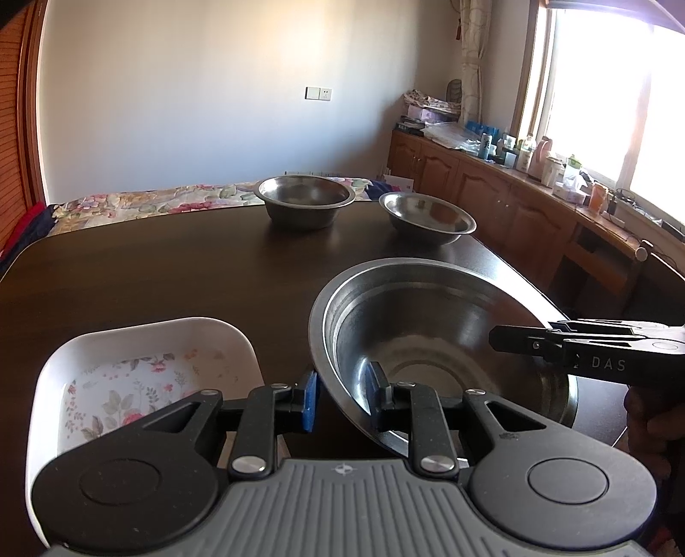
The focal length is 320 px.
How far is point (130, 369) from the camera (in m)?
0.17
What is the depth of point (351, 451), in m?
0.17
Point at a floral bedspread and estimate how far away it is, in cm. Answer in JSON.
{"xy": [98, 209], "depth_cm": 94.3}
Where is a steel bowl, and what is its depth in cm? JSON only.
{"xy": [305, 194], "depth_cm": 43.6}
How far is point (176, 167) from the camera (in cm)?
173.0
